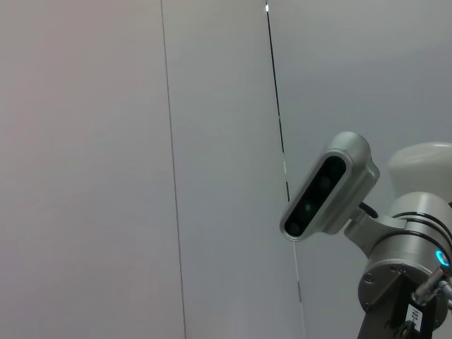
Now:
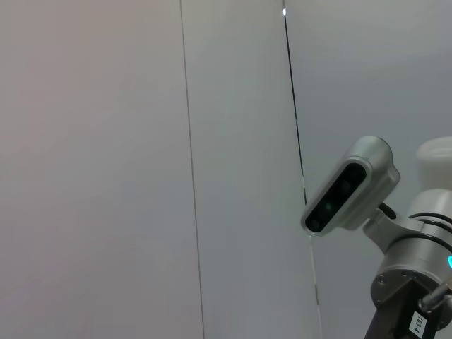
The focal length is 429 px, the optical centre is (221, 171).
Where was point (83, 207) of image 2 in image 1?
[56, 207]
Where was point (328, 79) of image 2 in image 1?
[310, 77]
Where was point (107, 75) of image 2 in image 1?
[83, 69]
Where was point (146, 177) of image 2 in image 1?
[124, 176]
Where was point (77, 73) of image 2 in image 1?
[50, 67]
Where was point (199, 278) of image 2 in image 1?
[179, 280]
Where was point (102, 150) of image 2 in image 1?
[76, 148]
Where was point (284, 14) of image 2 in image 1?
[266, 10]
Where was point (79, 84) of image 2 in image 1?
[52, 78]
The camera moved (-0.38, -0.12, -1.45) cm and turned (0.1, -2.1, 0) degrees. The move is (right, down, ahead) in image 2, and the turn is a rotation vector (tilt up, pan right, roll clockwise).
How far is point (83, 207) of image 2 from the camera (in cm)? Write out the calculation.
In image 1: (56, 207)
Lens distortion: small
Corrected for the turn = (56, 207) rotated by (-0.1, 2.1, 0) degrees = (74, 207)
Parallax in x = 74 - 83 = -9 px, too small to triangulate
Estimated depth ≈ 45.8 cm
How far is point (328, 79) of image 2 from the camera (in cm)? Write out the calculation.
In image 1: (310, 77)
Lens distortion: small
Corrected for the turn = (310, 77) rotated by (-0.1, 2.1, 0) degrees = (326, 77)
Parallax in x = 326 - 328 = -2 px, too small to triangulate
Estimated depth ≈ 95.1 cm
